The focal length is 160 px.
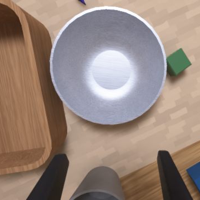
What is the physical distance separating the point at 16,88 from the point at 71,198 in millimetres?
178

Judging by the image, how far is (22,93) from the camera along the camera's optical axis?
0.271m

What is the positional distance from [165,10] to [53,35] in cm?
17.5

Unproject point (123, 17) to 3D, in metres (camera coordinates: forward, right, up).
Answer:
(0.204, 0.031, 0.108)

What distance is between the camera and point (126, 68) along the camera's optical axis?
245 millimetres

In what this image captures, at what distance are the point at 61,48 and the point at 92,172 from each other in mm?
188

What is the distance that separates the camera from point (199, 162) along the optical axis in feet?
0.819

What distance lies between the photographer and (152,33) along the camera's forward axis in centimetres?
19.6

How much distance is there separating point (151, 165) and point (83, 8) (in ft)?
0.901

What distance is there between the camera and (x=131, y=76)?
0.805 feet

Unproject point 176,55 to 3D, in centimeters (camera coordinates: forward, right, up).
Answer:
(21.0, 10.9, 6.4)

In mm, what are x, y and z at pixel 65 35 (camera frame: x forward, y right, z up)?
(215, -42, 82)

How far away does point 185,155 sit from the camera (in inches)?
9.98

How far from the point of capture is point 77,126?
0.886 ft

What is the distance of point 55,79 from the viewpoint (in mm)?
218

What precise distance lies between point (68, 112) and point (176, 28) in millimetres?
218

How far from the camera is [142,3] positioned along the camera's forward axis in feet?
0.770
